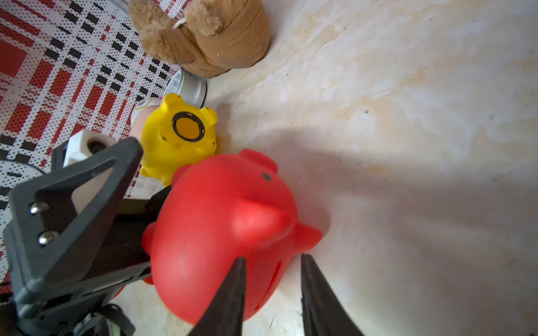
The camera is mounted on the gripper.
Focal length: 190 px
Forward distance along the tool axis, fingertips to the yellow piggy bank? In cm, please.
about 17.0 cm
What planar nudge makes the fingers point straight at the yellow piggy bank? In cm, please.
12.3 cm to the left and 0.3 cm up
